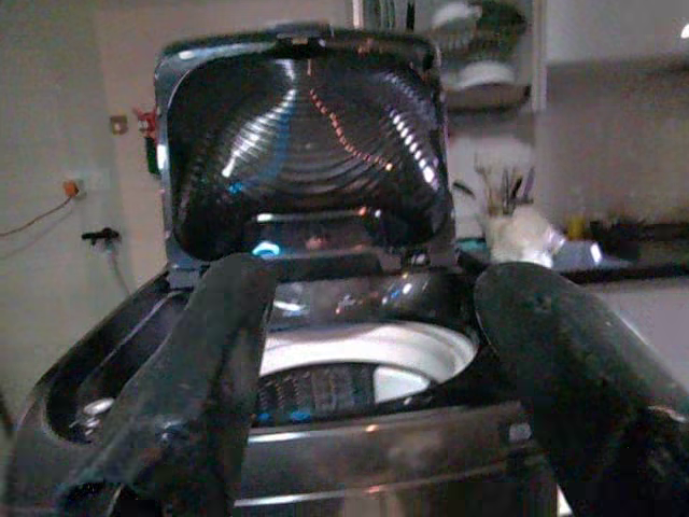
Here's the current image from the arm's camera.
| more distant of the point at [437, 436] / the point at [508, 71] | the point at [508, 71] |
| closer one (the point at [376, 458], the point at [198, 187]) | the point at [376, 458] |
| distance the point at [198, 187] to the point at [297, 474] | 47.6 centimeters |
| which farther the point at [297, 474] vs the point at [536, 95] | the point at [536, 95] |
| the point at [322, 406] camera depth | 72.4 centimeters |
